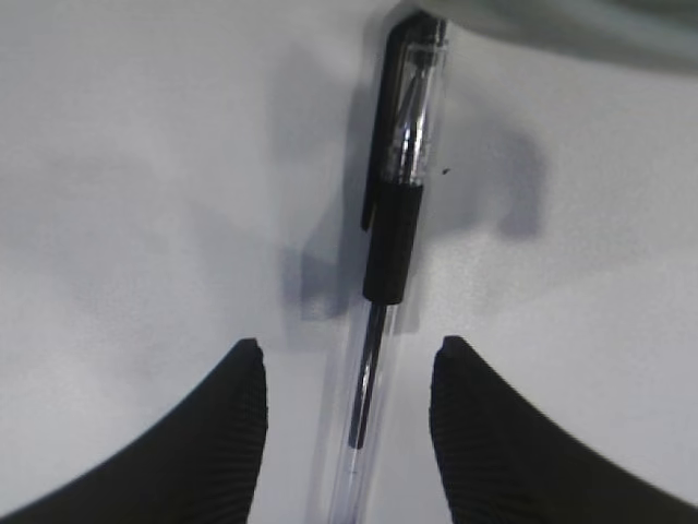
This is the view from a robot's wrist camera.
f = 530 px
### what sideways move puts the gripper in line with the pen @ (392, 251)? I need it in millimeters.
12 millimeters to the right

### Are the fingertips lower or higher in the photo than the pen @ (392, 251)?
lower

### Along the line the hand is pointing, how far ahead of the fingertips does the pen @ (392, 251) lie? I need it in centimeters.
1.9 centimeters

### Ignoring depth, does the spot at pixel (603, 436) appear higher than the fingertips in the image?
no

